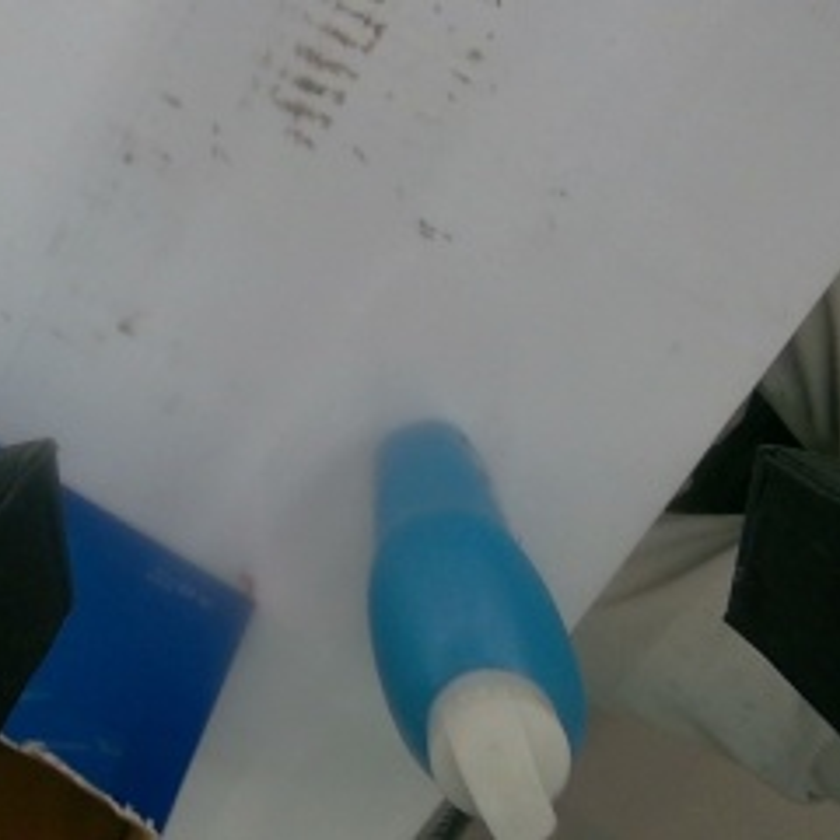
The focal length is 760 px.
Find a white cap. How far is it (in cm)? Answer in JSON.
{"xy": [498, 743], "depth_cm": 17.5}
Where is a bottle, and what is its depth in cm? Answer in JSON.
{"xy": [474, 656], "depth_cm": 19.2}
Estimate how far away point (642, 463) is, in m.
0.35
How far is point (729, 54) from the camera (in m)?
0.32
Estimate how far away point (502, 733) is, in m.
0.18
